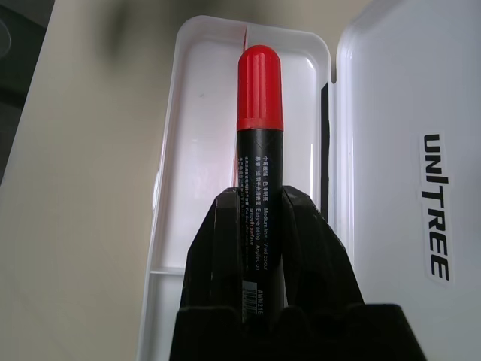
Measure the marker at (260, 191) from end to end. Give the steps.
True size ≈ 10.1 cm
Edge pixels: (260, 45), (260, 316)
Size in pixels = 316 - 45 = 271 px
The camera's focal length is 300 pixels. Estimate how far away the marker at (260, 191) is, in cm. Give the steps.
Depth = focal length × true size / size in pixels = 300 × 10.1 / 271 = 11.2 cm
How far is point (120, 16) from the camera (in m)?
0.169
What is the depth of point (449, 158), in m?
0.104
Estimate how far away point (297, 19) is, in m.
0.181
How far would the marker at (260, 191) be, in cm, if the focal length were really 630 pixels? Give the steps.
Depth = focal length × true size / size in pixels = 630 × 10.1 / 271 = 23.5 cm
